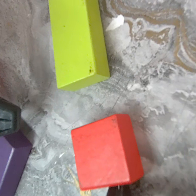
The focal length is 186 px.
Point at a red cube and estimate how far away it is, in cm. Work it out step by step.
Pixel: (106, 153)
Edge pixels: (75, 157), (137, 146)
Size in pixels = sqrt((137 - 75)^2 + (157 - 146)^2) = 63 px
Actual size: about 3.2 cm
Distance from the camera = focal length * actual size / size in pixels = 186 * 3.2 / 63 = 9.4 cm
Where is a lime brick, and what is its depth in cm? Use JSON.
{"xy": [79, 34], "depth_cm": 10.5}
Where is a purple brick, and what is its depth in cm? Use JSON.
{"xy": [0, 175], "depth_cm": 12.9}
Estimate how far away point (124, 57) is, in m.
0.11
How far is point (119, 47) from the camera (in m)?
0.11
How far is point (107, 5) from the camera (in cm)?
11.6
